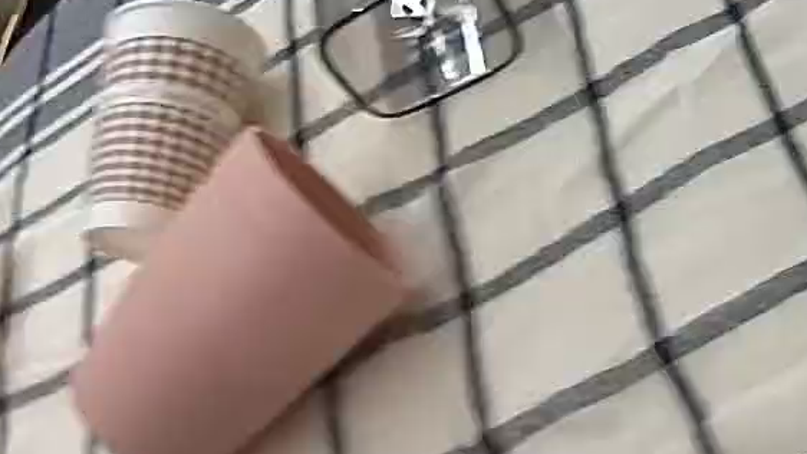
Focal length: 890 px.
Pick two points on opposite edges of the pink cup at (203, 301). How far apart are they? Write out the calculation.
Real size ≈ 6.5 cm
Endpoints: (150, 247), (299, 397)
Size in pixels = √((299 - 150)² + (397 - 247)²) = 211 px
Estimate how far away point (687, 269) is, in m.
0.261
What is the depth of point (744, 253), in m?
0.256
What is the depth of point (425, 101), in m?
0.327
